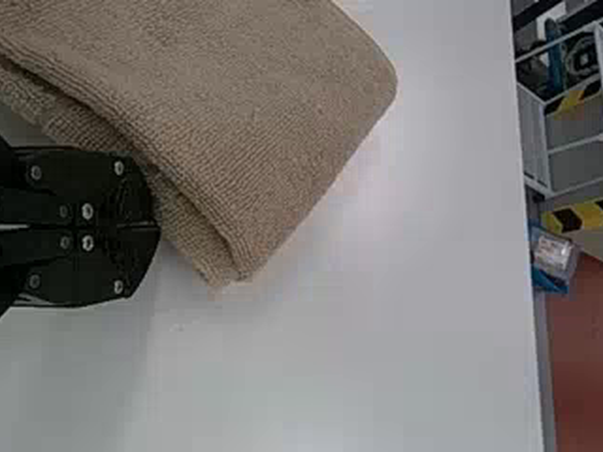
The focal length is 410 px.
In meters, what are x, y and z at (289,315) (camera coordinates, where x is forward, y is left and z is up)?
(0.237, 0.007, -0.052)

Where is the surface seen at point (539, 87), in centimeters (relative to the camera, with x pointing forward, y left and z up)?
(225.3, -131.5, 76.5)

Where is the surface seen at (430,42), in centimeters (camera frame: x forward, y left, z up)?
(38.4, -12.1, 17.3)

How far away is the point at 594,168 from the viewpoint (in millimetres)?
1847

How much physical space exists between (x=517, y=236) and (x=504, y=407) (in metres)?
0.153

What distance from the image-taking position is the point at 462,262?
0.335 m

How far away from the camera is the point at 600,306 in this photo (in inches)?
89.14

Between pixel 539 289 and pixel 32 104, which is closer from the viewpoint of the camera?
pixel 32 104

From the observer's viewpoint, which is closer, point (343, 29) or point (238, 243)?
point (238, 243)

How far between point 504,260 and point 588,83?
2163mm

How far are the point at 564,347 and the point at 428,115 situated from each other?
7.160 ft

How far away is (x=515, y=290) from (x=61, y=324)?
349 millimetres

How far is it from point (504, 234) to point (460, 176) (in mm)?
69

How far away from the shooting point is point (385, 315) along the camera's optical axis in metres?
0.279

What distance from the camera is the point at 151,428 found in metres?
0.185

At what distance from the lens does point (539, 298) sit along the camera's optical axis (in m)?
1.941

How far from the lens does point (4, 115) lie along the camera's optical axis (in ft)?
0.612

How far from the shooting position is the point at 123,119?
170 millimetres

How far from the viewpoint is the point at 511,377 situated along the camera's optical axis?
0.335 m

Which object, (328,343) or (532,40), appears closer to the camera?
(328,343)

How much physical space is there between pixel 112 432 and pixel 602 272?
283.7 cm

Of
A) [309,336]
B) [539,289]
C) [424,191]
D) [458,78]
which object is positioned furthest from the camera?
[539,289]

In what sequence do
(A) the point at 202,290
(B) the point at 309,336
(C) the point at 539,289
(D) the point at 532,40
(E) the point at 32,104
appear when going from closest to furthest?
(E) the point at 32,104, (A) the point at 202,290, (B) the point at 309,336, (C) the point at 539,289, (D) the point at 532,40
